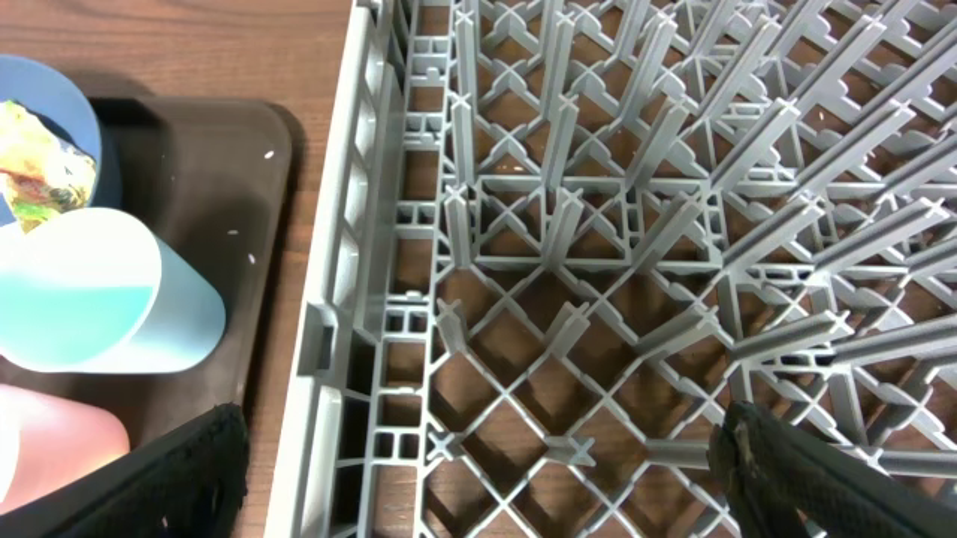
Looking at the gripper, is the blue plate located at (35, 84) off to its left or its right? Left
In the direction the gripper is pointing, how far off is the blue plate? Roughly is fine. Around 26 cm
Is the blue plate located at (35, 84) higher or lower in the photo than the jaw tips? Higher
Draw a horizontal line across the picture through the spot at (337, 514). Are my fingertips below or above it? Above
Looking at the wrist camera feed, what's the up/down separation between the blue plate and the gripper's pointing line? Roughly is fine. Up 5 cm
